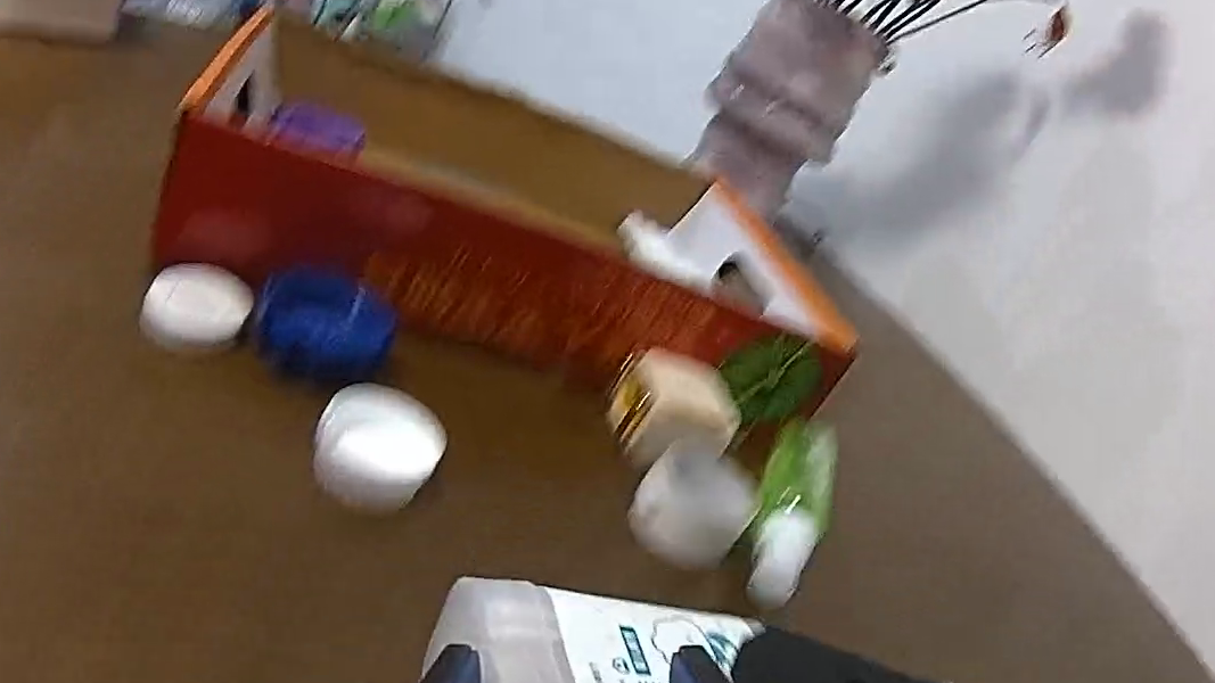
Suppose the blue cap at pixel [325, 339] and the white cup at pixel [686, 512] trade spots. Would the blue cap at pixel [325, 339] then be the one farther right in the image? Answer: Yes
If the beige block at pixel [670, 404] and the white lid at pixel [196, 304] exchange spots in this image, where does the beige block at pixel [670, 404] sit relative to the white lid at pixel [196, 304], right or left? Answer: Left
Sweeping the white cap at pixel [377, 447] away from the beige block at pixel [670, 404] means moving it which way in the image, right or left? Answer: Left
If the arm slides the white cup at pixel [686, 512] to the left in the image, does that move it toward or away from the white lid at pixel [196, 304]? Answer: Toward
